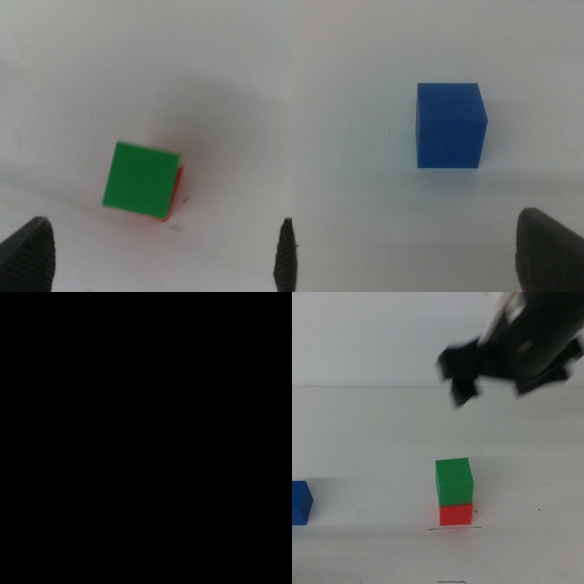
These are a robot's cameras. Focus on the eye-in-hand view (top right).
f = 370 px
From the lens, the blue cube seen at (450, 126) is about 261 mm away.
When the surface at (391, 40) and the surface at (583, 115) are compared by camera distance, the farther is the surface at (391, 40).
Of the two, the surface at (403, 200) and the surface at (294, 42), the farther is the surface at (294, 42).
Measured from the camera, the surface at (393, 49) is 437 mm away.
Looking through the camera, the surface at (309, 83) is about 373 mm away.
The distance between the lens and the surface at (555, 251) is 96 mm.
